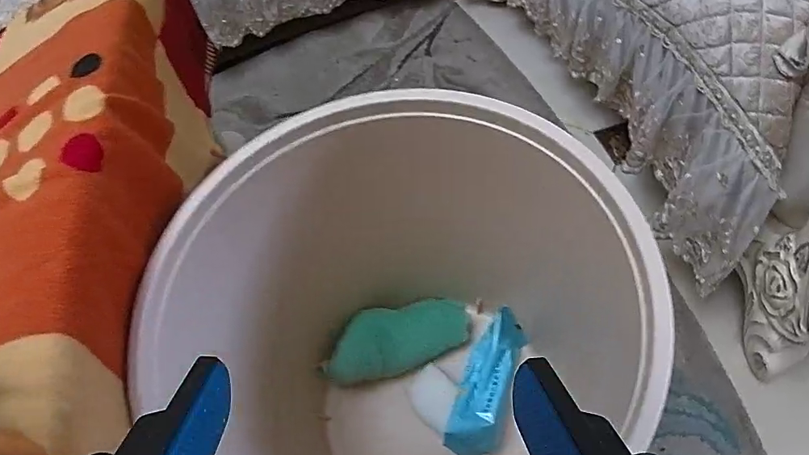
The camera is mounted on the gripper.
Considering only the image's vertical axis, the way the pale round bin near (x=166, y=280) lies from the blue snack packet near (x=485, y=385) is up.
Along the camera's depth axis, the pale round bin near (x=166, y=280) relative to the blue snack packet near (x=485, y=385) is closer.
In the camera's frame, moving the green cloth near (x=400, y=341) to where the pale round bin near (x=166, y=280) is takes 14.0 centimetres left, 6.6 centimetres up and 16.8 centimetres back.
